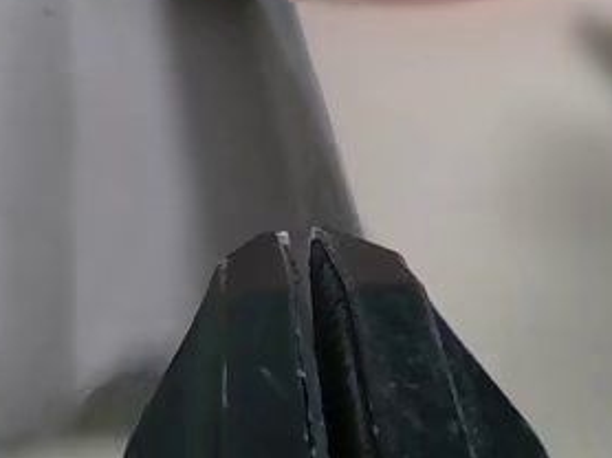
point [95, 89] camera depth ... 8.3 inches
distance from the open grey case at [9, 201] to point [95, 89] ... 1.7 inches
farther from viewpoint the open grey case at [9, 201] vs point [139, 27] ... point [139, 27]
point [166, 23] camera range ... 9.2 inches
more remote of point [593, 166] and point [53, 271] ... point [593, 166]
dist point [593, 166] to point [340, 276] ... 7.1 inches
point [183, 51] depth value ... 8.9 inches
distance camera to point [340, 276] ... 3.2 inches
